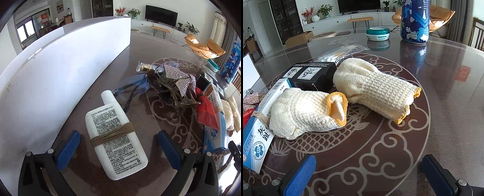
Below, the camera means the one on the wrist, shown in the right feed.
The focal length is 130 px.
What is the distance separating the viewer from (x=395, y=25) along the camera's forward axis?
2.032 m

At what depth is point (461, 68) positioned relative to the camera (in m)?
0.205

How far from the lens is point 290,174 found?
0.204ft

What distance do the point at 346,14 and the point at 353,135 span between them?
2.703 m

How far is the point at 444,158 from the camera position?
9.1 cm

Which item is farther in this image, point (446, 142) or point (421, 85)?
point (421, 85)

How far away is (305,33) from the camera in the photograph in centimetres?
211.0

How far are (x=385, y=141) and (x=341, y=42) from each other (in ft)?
1.069

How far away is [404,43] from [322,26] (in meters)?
2.549

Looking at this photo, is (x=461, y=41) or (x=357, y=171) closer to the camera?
(x=357, y=171)

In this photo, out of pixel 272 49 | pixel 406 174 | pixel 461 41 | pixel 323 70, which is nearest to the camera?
pixel 406 174

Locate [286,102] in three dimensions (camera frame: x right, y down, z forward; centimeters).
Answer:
(-7.8, 0.2, 11.1)

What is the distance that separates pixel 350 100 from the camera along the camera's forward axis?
0.140 metres

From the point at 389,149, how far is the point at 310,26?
2923 millimetres

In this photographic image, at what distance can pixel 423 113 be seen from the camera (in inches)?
5.22

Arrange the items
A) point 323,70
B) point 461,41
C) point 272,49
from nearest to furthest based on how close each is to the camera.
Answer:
point 323,70 < point 461,41 < point 272,49

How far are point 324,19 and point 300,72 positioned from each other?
2602 mm

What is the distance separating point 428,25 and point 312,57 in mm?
304

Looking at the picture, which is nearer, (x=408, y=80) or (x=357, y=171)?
(x=357, y=171)

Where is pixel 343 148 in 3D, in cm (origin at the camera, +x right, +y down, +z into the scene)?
(-1.9, 4.7, 11.3)

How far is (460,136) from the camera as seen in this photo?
10.5 centimetres

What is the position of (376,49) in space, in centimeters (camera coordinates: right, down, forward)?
(2.9, -11.1, 27.4)

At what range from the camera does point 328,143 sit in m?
0.119
